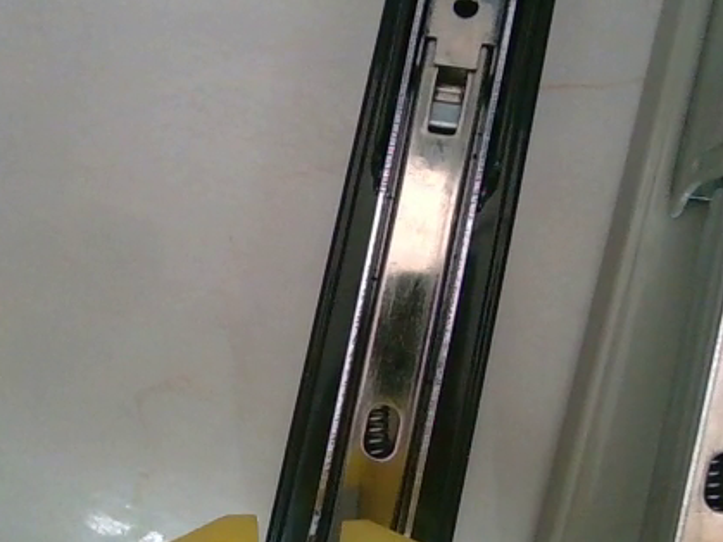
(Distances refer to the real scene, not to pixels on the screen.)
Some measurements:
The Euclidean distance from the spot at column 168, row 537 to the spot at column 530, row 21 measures 4.9 inches.
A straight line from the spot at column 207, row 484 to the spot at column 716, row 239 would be 4.2 inches long.
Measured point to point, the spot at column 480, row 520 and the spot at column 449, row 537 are 0.6 inches apart.
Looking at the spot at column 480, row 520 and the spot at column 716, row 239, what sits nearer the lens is the spot at column 716, row 239.
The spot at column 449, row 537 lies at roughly 4.8 inches from the camera.
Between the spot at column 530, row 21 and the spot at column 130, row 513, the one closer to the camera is the spot at column 530, row 21.
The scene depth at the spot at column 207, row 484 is 5.6 inches.
